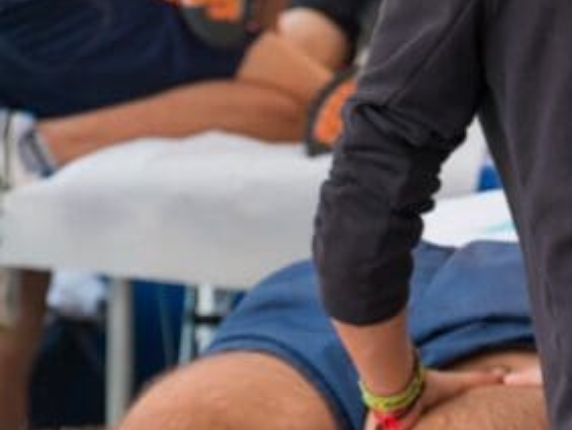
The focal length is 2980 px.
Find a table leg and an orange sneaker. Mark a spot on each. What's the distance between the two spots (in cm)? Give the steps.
Table leg: pixel (118, 349), depth ≈ 466.2 cm
Orange sneaker: pixel (329, 114), depth ≈ 465.0 cm
Gap in the image plane ≈ 49.3 cm
Depth gap = 466.2 − 465.0 = 1.2 cm
Distance = √(gap in the image plane² + depth gap²) = √(49.3² + 1.2²) = 49.3 cm
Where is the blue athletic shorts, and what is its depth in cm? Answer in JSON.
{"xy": [437, 323], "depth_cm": 346.4}
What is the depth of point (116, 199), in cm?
441.7
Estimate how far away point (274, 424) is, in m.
3.293
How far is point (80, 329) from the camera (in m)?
5.333
